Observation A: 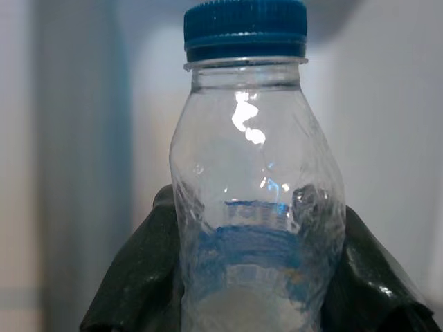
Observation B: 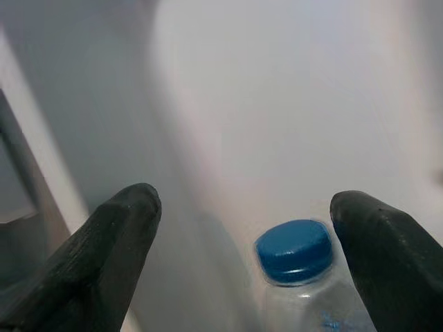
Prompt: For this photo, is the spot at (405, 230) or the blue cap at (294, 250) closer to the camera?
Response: spot at (405, 230)

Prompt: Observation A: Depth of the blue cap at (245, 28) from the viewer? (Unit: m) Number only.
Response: 0.057

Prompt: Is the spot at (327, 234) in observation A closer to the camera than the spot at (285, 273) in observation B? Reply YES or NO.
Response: YES

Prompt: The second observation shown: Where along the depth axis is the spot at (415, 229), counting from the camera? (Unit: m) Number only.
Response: 0.068

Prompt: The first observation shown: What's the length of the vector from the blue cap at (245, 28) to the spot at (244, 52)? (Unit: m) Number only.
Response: 0.005

